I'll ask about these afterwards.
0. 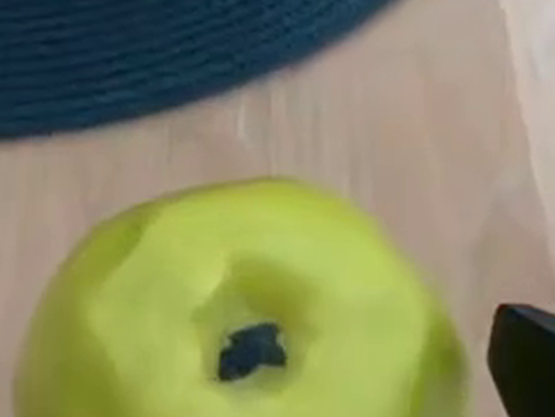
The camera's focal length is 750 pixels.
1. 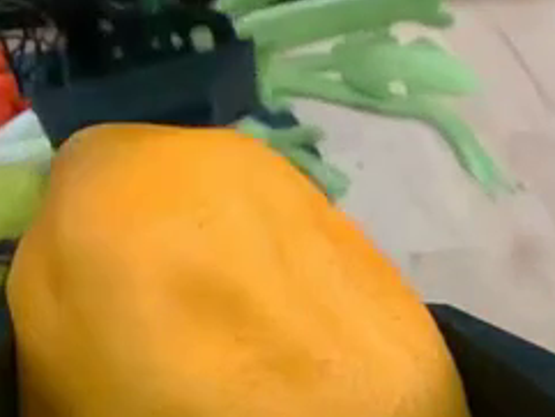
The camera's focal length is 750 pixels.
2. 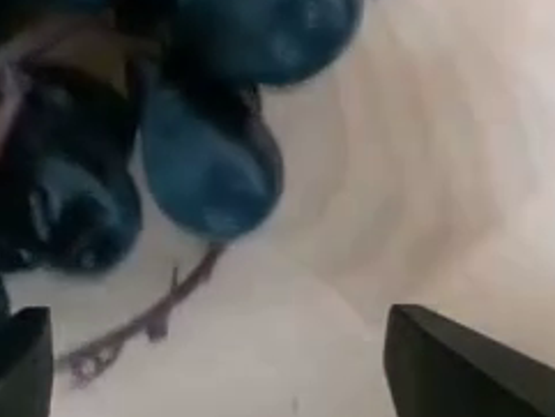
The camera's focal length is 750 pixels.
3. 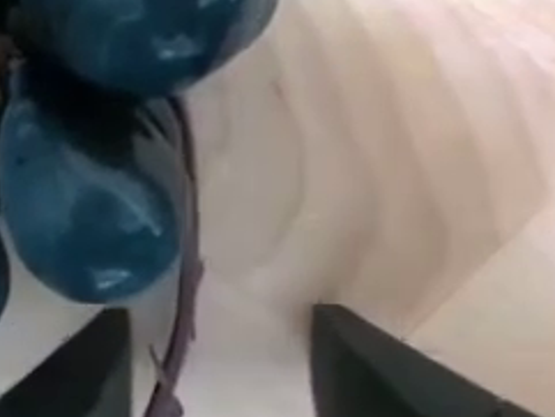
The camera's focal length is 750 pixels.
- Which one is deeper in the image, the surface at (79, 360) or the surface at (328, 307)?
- Looks like the surface at (328, 307).
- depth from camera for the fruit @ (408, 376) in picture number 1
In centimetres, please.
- Close to 8.5 centimeters.
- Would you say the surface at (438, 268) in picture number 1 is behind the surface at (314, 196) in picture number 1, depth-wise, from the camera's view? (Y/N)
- Y
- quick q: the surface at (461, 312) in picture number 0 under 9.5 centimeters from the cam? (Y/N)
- N
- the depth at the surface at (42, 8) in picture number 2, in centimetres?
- Roughly 9.5 centimeters.
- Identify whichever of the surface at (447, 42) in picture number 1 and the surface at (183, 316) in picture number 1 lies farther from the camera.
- The surface at (447, 42) in picture number 1 is deeper.
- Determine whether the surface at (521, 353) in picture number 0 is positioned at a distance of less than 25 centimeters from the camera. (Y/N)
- Y
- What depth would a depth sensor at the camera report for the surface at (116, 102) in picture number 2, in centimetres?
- The camera is 10.9 centimeters from the surface at (116, 102) in picture number 2.
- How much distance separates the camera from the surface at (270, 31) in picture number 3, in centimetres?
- The depth is 9.0 centimeters.
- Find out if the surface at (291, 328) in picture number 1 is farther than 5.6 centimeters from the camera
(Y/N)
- Y
